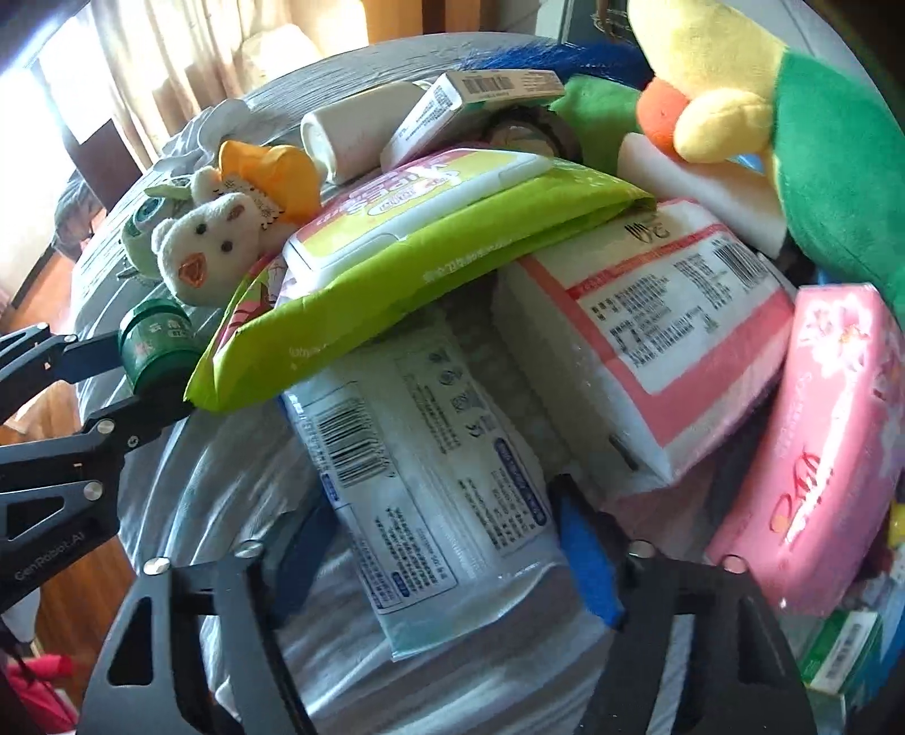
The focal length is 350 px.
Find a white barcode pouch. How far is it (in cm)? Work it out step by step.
Pixel: (418, 480)
Endpoints: (338, 517), (523, 437)
Size in pixels = √((523 - 338)² + (517 - 437)²) = 202 px
Real size ≈ 6.5 cm
Distance = focal length × real size / size in pixels = 350 × 6.5 / 202 = 11.3 cm
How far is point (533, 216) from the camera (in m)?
0.095
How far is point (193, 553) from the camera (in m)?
0.106
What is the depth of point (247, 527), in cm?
11.2
